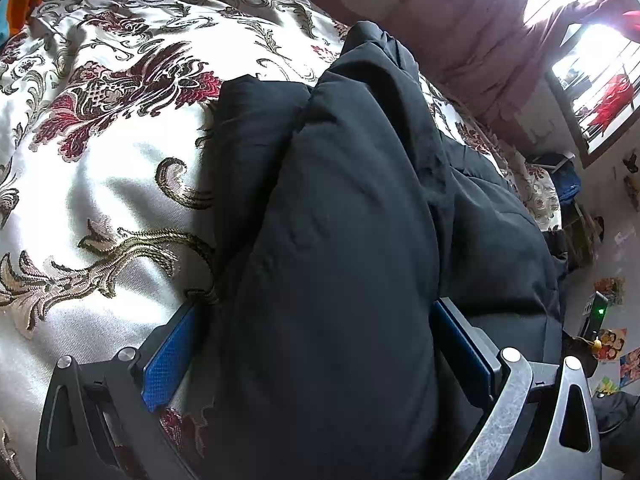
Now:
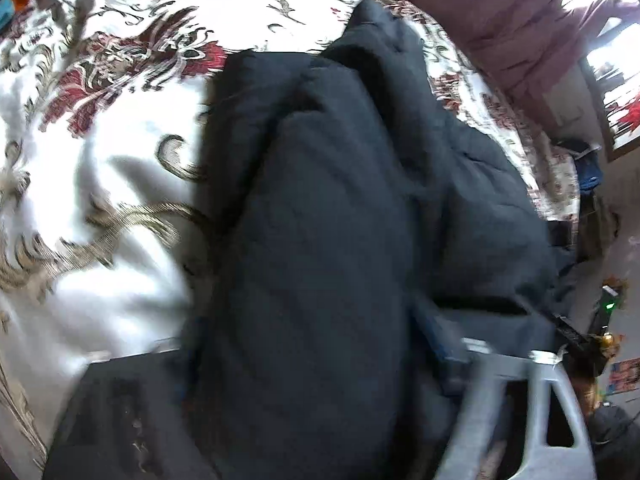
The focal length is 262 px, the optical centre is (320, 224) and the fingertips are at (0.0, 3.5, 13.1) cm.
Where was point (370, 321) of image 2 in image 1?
[397, 329]
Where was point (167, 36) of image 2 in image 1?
[160, 68]
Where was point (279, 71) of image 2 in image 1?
[276, 96]
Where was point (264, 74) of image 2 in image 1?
[261, 98]
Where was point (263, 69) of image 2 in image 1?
[261, 94]
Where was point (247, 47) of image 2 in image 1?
[241, 75]
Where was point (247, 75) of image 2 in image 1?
[245, 99]
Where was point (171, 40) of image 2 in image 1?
[164, 71]
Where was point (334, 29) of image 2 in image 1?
[317, 65]
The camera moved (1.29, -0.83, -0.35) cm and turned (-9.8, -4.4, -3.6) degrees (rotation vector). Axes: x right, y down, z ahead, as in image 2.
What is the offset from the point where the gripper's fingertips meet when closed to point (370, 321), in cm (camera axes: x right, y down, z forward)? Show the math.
Same point in image 1: (397, 329)
Lens distortion: too large to triangulate
Depth by eye ≈ 7.5 cm
Right of the camera ≈ 1.5 cm
Down from the camera ≈ 3.0 cm
From the fingertips = (right, down, depth) - fingertips = (1.5, 3.0, 7.5) - (0.0, 3.5, 13.1) = (1.5, -0.5, -5.6) cm
Would closing now pinch that exact spot? no
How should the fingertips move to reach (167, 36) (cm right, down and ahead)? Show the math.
Same point in image 1: (160, 68)
Lens distortion: too large to triangulate
Depth by eye ≈ 13.6 cm
Right of the camera ≈ -11.8 cm
Down from the camera ≈ -14.5 cm
From the fingertips = (right, down, depth) - fingertips = (-11.8, -14.5, 13.6) - (0.0, 3.5, 13.1) = (-11.8, -18.0, 0.5) cm
Would closing now pinch that exact spot? no
